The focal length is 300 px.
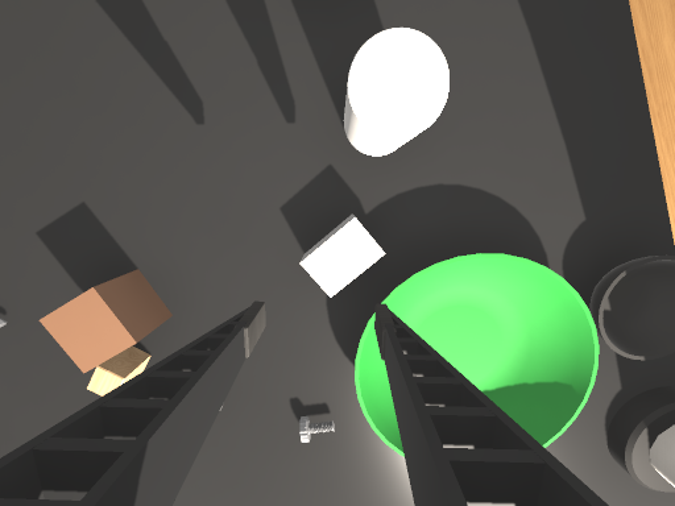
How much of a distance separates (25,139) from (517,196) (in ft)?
1.18

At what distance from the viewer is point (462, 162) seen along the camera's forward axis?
0.22 m

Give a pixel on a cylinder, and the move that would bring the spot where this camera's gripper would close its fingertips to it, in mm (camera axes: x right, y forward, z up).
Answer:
[394,90], offset (35, -5, 106)

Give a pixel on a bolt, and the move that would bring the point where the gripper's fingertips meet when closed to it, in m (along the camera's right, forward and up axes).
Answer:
(313, 428), offset (-0.012, 0.105, -0.116)

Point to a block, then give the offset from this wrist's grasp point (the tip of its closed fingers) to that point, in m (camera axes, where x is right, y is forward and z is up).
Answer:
[342,256], offset (0.011, 0.056, 0.028)

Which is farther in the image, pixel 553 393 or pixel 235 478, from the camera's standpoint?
pixel 235 478

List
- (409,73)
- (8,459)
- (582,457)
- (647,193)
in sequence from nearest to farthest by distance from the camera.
(8,459) → (409,73) → (647,193) → (582,457)

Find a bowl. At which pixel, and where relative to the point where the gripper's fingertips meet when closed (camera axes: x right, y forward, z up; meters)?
(492,341), offset (0.134, 0.098, -0.042)

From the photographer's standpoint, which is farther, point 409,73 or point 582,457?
point 582,457

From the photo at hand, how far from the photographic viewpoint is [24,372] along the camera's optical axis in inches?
9.90

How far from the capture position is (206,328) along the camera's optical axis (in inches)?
9.61

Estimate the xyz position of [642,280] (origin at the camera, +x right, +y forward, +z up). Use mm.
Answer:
(237, 233, -21)

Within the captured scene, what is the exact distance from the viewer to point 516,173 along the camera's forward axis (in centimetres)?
22.0

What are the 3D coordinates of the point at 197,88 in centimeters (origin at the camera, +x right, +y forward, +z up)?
(-9.7, 20.8, 11.4)

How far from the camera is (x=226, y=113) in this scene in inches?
8.30

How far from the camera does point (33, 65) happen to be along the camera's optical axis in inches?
8.04

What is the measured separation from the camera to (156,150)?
0.708 ft

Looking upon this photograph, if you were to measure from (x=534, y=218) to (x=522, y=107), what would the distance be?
0.08 metres

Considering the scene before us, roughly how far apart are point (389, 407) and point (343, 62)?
256 millimetres

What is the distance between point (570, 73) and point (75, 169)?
1.168 ft

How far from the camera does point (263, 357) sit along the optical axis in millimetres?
250
